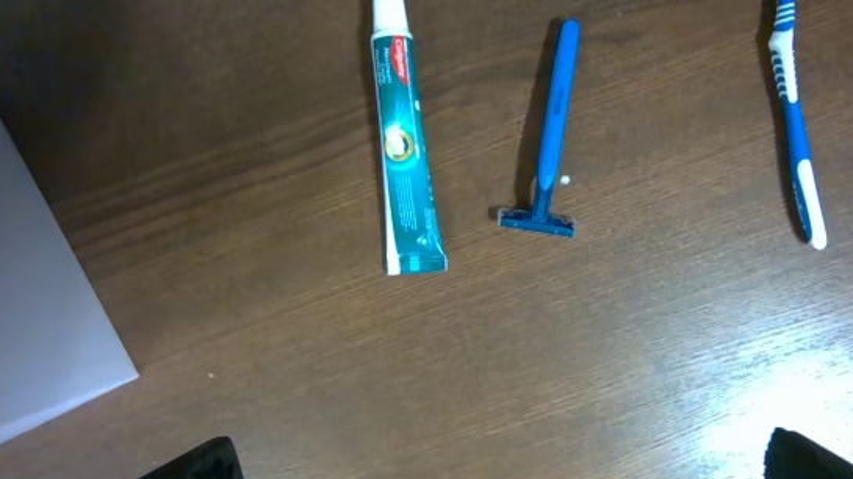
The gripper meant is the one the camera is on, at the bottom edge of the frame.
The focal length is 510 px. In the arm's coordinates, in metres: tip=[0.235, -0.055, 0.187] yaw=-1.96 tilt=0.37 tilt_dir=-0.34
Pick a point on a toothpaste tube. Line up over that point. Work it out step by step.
Toothpaste tube: at (417, 255)
Going straight down, the gripper lands at: (492, 321)
Error right in the picture ≈ -0.041 m
Error up in the picture ≈ 0.037 m
Picture right, in the arm's axes = (cos(yaw), sin(yaw)) = (cos(-1.96), sin(-1.96)) = (-0.379, -0.925)
Picture up, in the arm's axes = (-sin(yaw), cos(yaw)) = (0.925, -0.379)
Move = error right × picture right + error up × picture up = -0.041 × (-0.379, -0.925) + 0.037 × (0.925, -0.379) = (0.050, 0.024) m
New position = tip + move = (0.235, -0.055) + (0.050, 0.024) = (0.285, -0.031) m
Distance to move = √(0.050² + 0.024²) = 0.055 m
Lined up before moving (within 0.02 m)? 0.055 ≥ 0.02, so no
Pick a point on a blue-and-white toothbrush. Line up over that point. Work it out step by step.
Blue-and-white toothbrush: at (781, 39)
Going straight down, the gripper lands at: (492, 321)
Error right in the picture ≈ 0.154 m
Error up in the picture ≈ 0.153 m
Picture right, in the arm's axes = (cos(yaw), sin(yaw)) = (cos(-1.96), sin(-1.96)) = (-0.379, -0.925)
Picture up, in the arm's axes = (-sin(yaw), cos(yaw)) = (0.925, -0.379)
Move = error right × picture right + error up × picture up = 0.154 × (-0.379, -0.925) + 0.153 × (0.925, -0.379) = (0.083, -0.200) m
New position = tip + move = (0.235, -0.055) + (0.083, -0.200) = (0.318, -0.255) m
Distance to move = √(0.083² + (-0.200)²) = 0.217 m
Lined up before moving (within 0.02 m)? 0.217 ≥ 0.02, so no
